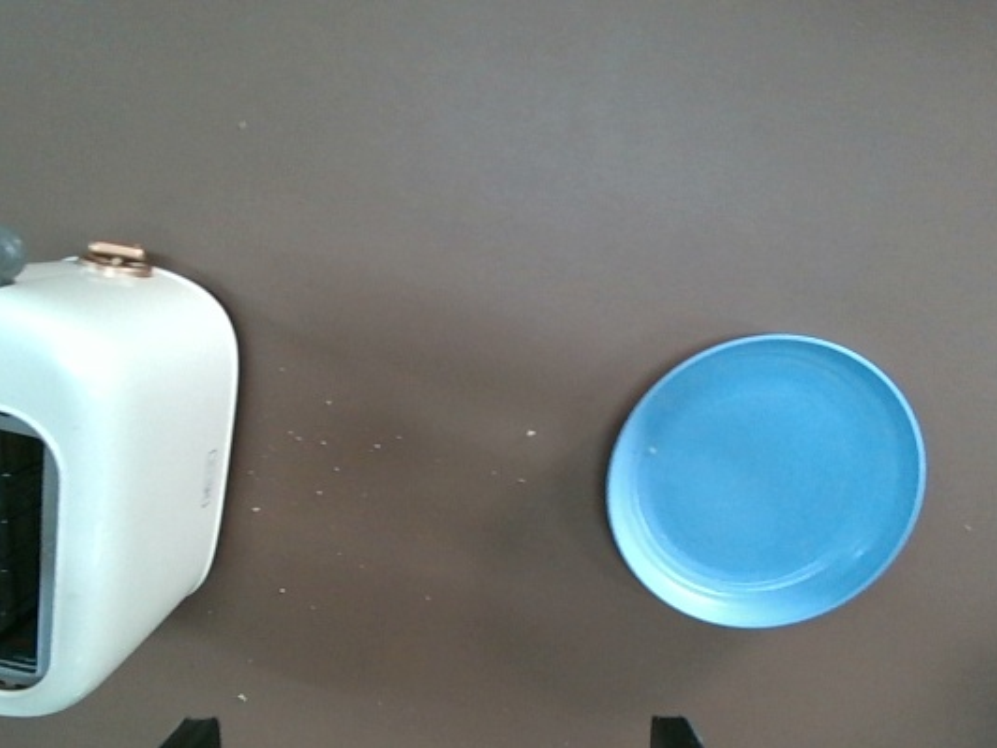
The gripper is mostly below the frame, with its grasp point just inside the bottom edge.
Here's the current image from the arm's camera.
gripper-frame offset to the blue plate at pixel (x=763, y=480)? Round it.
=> 8 inches right / 1 inch up / 13 inches forward.
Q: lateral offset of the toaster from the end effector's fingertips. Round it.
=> 6 inches left.
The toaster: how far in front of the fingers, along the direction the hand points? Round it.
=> 7 inches.
